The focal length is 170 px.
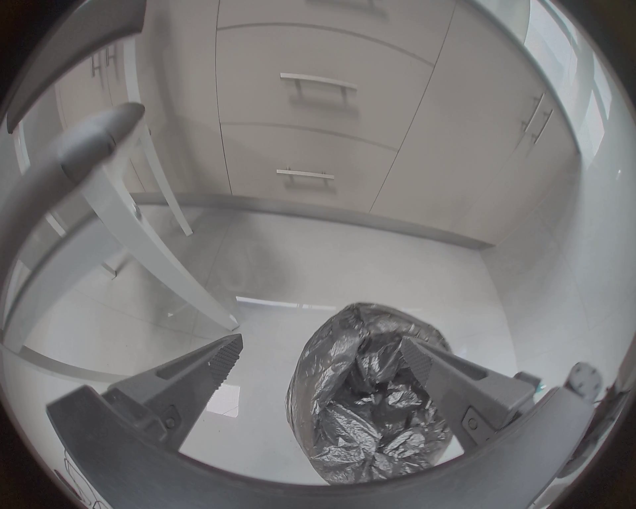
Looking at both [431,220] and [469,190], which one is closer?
[469,190]

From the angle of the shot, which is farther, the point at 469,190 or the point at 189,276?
the point at 469,190

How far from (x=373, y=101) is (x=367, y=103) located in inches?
0.55

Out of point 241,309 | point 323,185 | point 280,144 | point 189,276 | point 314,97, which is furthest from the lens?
point 323,185

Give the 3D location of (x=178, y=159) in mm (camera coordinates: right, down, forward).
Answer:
(-412, -281, 374)

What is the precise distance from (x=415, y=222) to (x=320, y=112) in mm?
492

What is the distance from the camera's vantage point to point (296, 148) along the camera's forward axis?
0.387m

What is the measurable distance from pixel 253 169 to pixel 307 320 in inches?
17.37

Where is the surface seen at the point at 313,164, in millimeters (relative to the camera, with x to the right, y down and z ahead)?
(-11, -242, 424)

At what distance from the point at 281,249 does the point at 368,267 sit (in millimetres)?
300

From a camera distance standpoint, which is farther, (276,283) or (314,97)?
(276,283)

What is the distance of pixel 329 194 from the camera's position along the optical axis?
1.652ft

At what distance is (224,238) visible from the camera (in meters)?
0.538

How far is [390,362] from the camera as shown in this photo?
20.3cm

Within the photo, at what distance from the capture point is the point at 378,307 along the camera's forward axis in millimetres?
248

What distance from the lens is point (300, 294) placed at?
1.570 feet

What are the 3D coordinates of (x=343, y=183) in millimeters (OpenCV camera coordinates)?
(72, -208, 471)

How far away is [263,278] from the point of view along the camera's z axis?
1.590 ft

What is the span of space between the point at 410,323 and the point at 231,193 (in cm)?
57.5

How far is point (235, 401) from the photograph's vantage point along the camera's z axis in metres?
0.293

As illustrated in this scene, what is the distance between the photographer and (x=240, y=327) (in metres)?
0.395

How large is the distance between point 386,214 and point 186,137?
65.0 centimetres

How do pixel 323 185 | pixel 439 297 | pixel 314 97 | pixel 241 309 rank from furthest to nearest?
pixel 439 297 > pixel 323 185 > pixel 241 309 > pixel 314 97
